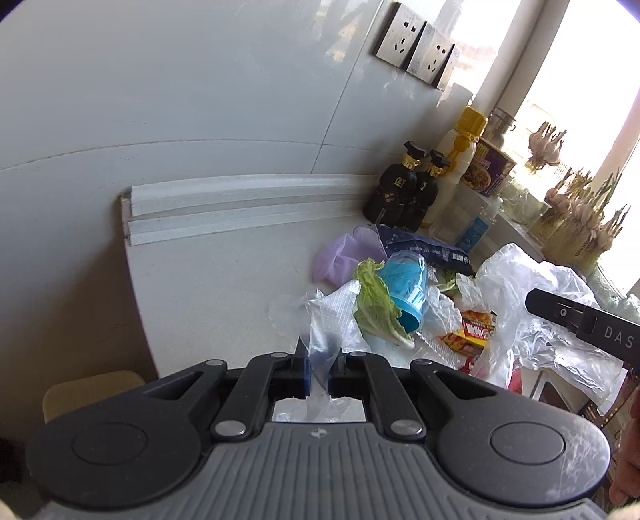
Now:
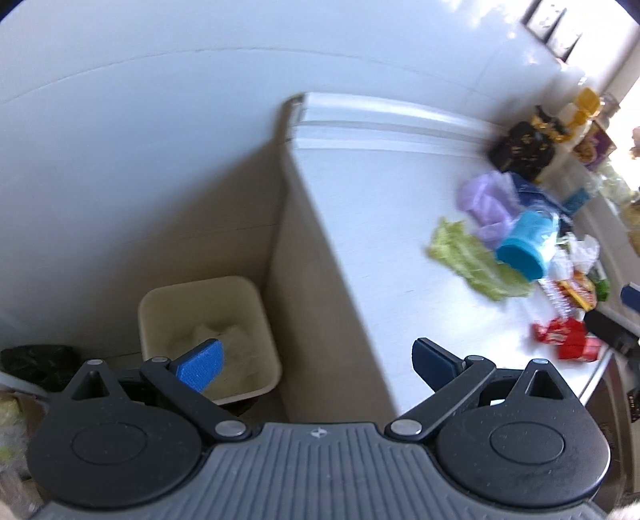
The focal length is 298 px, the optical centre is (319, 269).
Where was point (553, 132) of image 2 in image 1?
[432, 167]
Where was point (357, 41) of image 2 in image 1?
[171, 123]
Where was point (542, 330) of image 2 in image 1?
hidden
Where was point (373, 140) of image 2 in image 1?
[213, 222]
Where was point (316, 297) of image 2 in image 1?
hidden
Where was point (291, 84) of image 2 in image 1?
[116, 181]
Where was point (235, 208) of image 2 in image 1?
[101, 306]
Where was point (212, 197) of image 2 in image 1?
[77, 298]
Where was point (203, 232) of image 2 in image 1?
[80, 330]
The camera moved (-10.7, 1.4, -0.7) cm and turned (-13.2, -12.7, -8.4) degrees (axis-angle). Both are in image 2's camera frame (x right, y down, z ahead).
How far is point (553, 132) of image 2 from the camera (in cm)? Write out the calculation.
Match in image 1: (432, 167)
Lens distortion: too large to triangulate
Estimated depth: about 36.7 cm
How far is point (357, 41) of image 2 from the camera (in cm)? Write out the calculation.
Match in image 1: (171, 123)
Lens distortion: too large to triangulate
Estimated depth: about 23.5 cm
